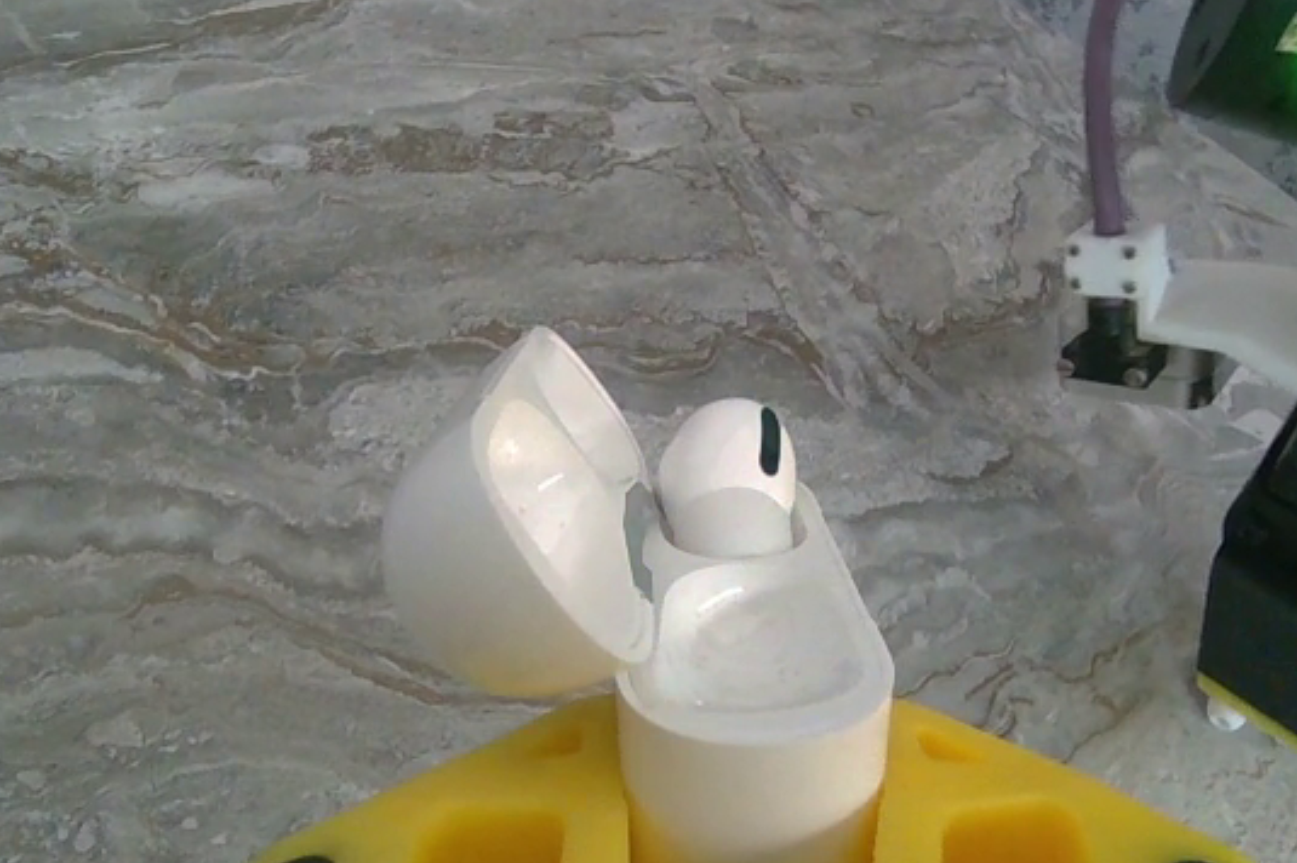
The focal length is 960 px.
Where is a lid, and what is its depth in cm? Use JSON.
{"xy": [515, 524], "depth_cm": 6.1}
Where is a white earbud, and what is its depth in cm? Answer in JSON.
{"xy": [730, 466], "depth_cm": 9.3}
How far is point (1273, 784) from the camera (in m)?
0.290
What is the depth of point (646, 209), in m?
0.368
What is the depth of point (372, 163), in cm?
33.5
